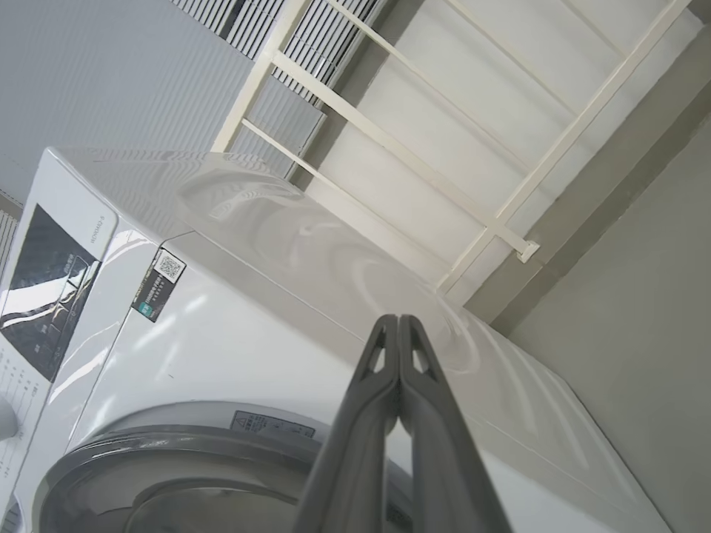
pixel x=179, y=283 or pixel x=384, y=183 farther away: pixel x=384, y=183
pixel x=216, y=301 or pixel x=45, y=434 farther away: pixel x=45, y=434
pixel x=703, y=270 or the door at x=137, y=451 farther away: pixel x=703, y=270
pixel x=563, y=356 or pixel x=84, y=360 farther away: pixel x=563, y=356
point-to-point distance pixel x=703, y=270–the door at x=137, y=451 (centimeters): 89.6
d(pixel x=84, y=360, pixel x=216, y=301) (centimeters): 14.6
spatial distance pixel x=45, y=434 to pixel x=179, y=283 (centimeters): 23.7
